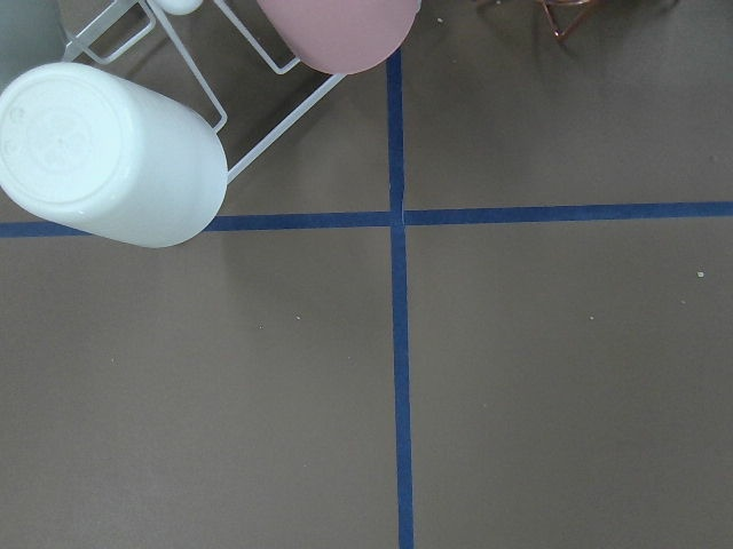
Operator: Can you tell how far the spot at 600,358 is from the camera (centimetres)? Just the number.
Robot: 34.9
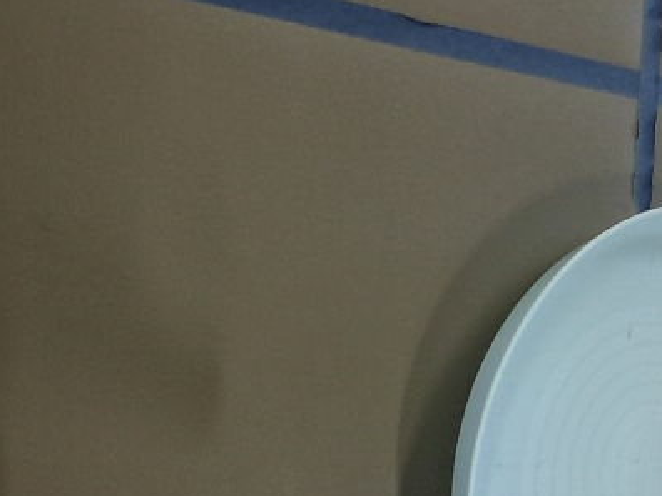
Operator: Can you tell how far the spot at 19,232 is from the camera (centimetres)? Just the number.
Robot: 18.6
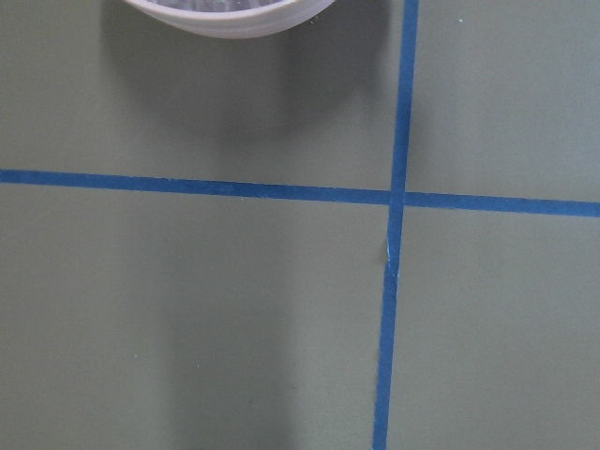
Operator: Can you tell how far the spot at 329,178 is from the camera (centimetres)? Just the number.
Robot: 30.7
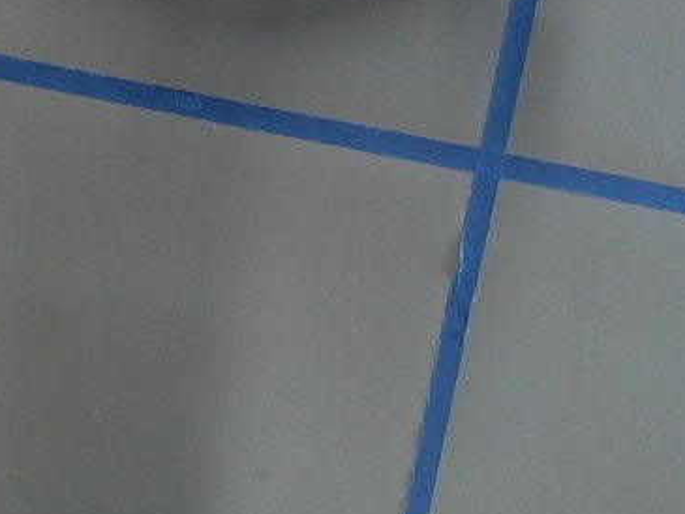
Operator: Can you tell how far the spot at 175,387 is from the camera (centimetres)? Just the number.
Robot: 34.3
